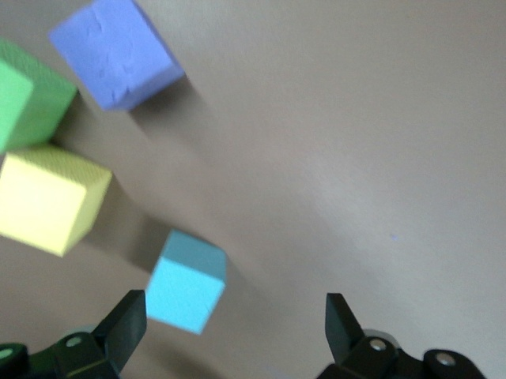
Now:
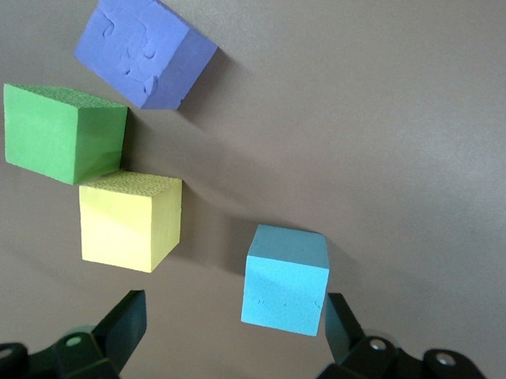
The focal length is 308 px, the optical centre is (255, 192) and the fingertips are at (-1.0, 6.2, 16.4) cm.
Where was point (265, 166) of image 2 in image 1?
[192, 182]
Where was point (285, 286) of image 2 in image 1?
[187, 289]
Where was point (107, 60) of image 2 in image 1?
[84, 56]
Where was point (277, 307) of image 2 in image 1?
[177, 306]
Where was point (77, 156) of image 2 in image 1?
[15, 125]
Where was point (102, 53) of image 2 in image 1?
[81, 47]
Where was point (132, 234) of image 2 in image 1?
[54, 216]
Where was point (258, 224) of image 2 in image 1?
[171, 229]
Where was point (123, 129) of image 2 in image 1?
[66, 109]
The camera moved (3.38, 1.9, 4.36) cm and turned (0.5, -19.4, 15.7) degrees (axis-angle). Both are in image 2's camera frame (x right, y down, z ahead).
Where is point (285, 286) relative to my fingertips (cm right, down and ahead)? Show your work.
In image 1: (187, 289)
Lens distortion: small
With the camera's turn undone = (187, 289) rotated by (-0.5, 19.4, -15.7) degrees = (320, 292)
Parallax in x = 320 - 285 = 35 px
Pixels from centre = 320 - 255 = 65 px
Depth = (focal length * move right - pixels from centre * move ahead) / parallax = (308 * 3.38 - 65 * 4.36) / 35 = (1041.04 - 283.4) / 35 = 757.64 / 35 = 21.6 cm
Right of the camera = (x - centre x) * depth / focal length = (285 - 255) * 21.6 / 308 = 2.1 cm
Down from the camera = (y - centre y) * depth / focal length = (286 - 192) * 21.6 / 308 = 6.6 cm
From the fingertips = (right, down, depth) - fingertips = (2.1, 6.6, 21.6) - (-1.0, 6.2, 16.4) = (3.1, 0.4, 5.2) cm
Would closing now pinch that exact spot? no
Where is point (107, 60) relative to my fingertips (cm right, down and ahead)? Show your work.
In image 1: (84, 56)
Lens distortion: small
With the camera's turn undone = (84, 56) rotated by (-0.5, 19.4, -15.7) degrees = (177, 108)
Parallax in x = 177 - 107 = 70 px
Pixels from centre = 177 - 255 = -78 px
Depth = (focal length * move right - pixels from centre * move ahead) / parallax = (308 * 3.38 - (-78) * 4.36) / 70 = (1041.04 - (-340.08)) / 70 = 1381.12 / 70 = 19.7 cm
Right of the camera: about -9.6 cm
Down from the camera: about -8.6 cm
From the fingertips = (right, down, depth) - fingertips = (-9.6, -8.6, 19.7) - (-1.0, 6.2, 16.4) = (-8.6, -14.8, 3.3) cm
Would closing now pinch that exact spot? no
